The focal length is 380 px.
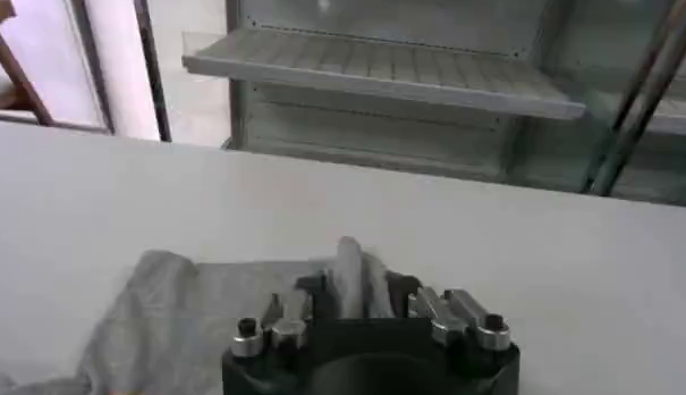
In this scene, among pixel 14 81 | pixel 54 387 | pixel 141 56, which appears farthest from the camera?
pixel 141 56

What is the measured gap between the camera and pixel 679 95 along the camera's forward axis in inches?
33.36

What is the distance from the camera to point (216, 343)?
17.7 cm

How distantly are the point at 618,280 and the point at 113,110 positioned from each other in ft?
6.373

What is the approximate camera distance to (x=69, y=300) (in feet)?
0.617

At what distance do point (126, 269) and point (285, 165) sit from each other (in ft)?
0.470

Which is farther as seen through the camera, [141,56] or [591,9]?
[141,56]

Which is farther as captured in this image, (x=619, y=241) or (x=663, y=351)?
(x=619, y=241)

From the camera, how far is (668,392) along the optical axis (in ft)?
0.573

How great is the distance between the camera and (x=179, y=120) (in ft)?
3.227

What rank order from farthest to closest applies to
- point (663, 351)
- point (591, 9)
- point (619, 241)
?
1. point (591, 9)
2. point (619, 241)
3. point (663, 351)

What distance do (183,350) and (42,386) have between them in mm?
54

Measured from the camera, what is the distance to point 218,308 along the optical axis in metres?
0.193

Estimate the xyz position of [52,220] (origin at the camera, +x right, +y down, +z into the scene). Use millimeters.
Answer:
(-181, 15, 234)

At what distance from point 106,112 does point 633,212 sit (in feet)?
6.396

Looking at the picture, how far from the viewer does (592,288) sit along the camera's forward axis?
22.7 cm

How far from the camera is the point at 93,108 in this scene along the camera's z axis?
1719 mm

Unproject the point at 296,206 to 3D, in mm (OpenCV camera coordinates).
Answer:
(-33, 6, 268)

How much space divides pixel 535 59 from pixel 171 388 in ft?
3.629

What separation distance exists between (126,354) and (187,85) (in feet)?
3.024

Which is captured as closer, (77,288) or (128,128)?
(77,288)

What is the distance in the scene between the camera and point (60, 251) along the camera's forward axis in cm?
21.4

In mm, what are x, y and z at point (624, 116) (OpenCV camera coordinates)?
(554, -159, 728)
